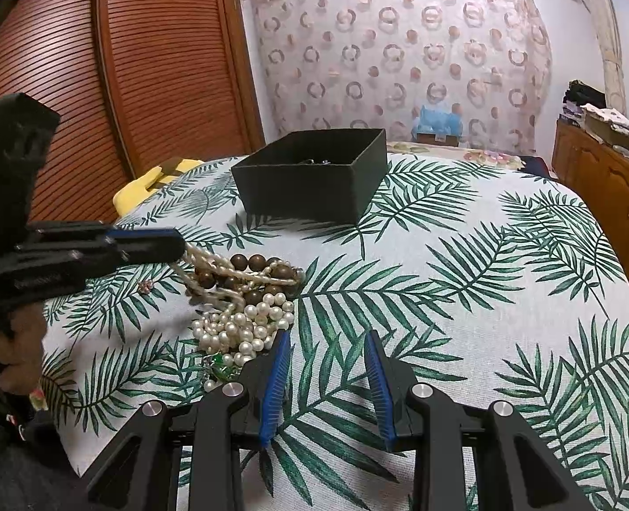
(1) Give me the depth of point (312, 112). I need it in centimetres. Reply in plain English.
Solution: Point (312, 112) appears at a camera distance of 206.7 cm.
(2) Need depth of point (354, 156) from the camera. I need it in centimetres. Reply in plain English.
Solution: From where the picture was taken, point (354, 156) is about 31.6 cm away.
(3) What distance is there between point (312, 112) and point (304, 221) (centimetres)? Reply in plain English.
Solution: The direct distance between point (312, 112) and point (304, 221) works out to 215.6 cm.
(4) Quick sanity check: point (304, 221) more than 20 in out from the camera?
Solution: no
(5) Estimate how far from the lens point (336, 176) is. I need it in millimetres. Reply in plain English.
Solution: Point (336, 176) appears at a camera distance of 215 mm.
